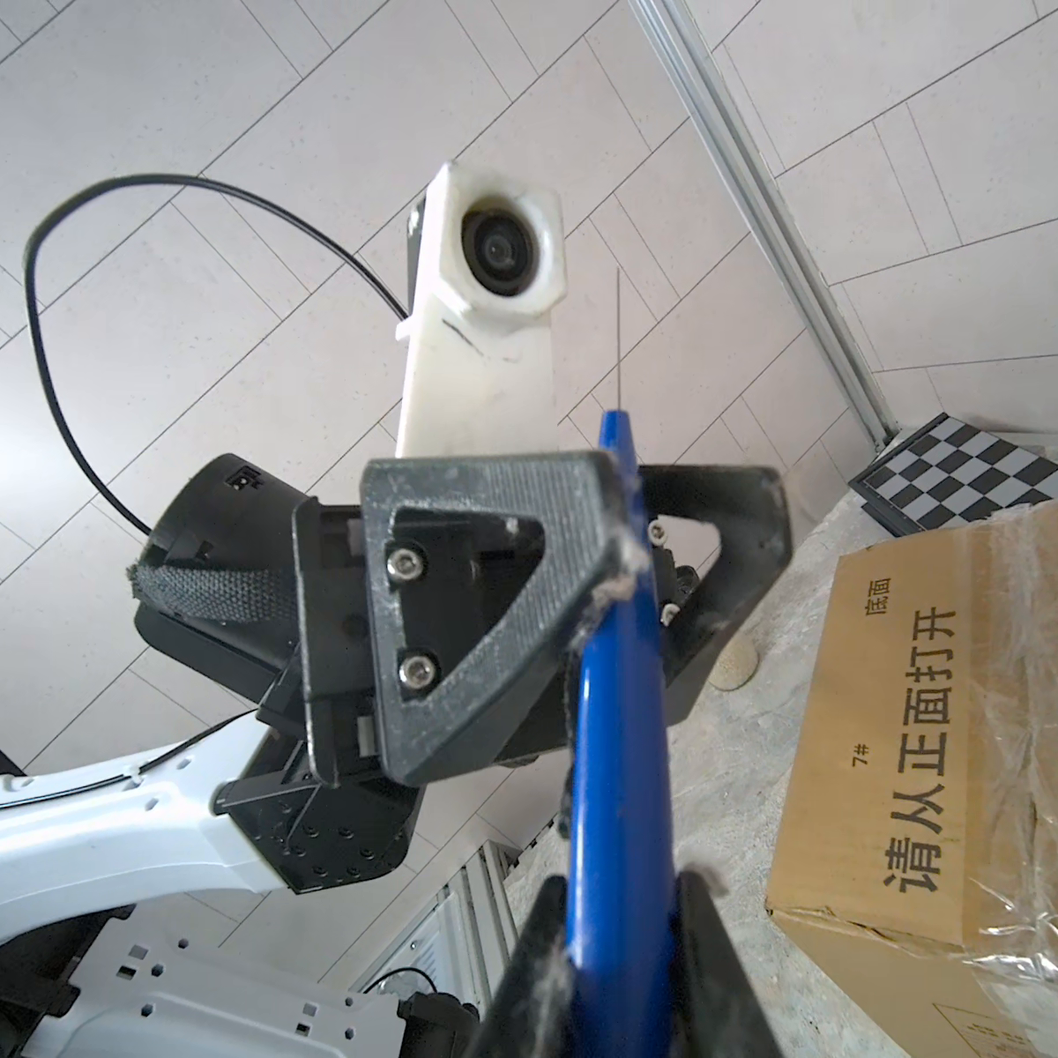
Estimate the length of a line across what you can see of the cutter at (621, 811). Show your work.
Real size ≈ 1.3 cm
Opposite edges: (571, 810), (670, 812)
Apparent size = √((670 − 571)² + (812 − 810)²) = 99 px
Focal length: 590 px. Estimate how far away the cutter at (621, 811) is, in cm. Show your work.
Distance from the camera = focal length × real size ÷ apparent size = 590 × 1.3 ÷ 99 = 7.7 cm
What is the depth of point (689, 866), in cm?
54.2
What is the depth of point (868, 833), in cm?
25.6
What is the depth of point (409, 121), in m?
0.590
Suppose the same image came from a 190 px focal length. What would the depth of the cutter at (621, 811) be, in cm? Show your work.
Distance from the camera = focal length × real size ÷ apparent size = 190 × 1.3 ÷ 99 = 2.5 cm
